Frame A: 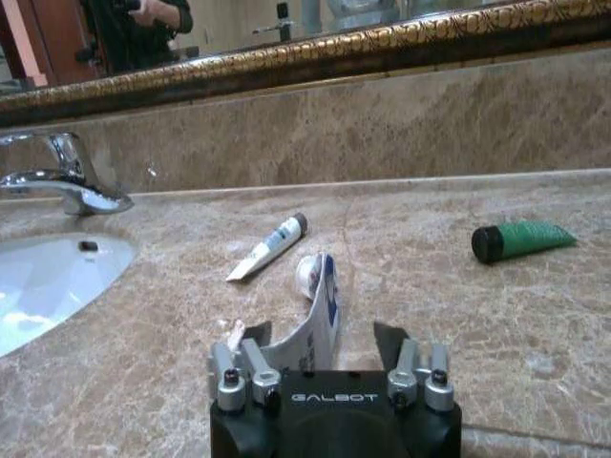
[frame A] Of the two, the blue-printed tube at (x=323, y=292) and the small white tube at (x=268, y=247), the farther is the small white tube.
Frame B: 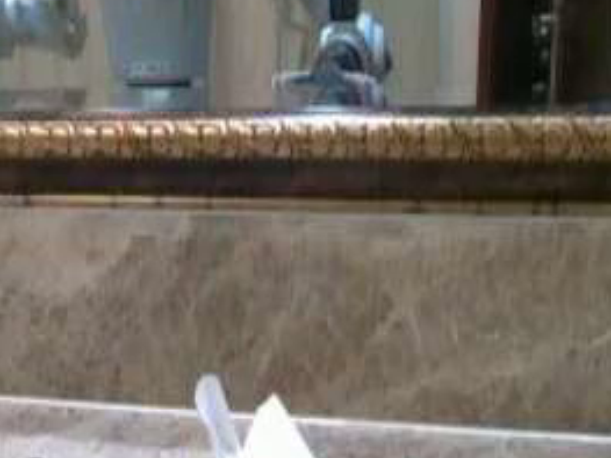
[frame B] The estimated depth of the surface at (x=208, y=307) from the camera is 581 mm.
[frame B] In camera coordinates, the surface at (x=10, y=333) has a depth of 591 mm.
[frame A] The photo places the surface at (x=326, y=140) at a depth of 523 mm.
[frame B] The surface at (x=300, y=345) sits 582 mm from the camera.
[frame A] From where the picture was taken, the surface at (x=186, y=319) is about 295 mm away.
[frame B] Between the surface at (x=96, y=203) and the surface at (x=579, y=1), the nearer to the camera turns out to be the surface at (x=96, y=203).
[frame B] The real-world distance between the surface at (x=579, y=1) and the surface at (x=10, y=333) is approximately 1228 mm.
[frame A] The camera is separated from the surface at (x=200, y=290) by 330 mm.
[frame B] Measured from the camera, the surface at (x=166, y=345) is 586 mm away.
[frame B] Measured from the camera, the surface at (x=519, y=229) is 562 mm away.
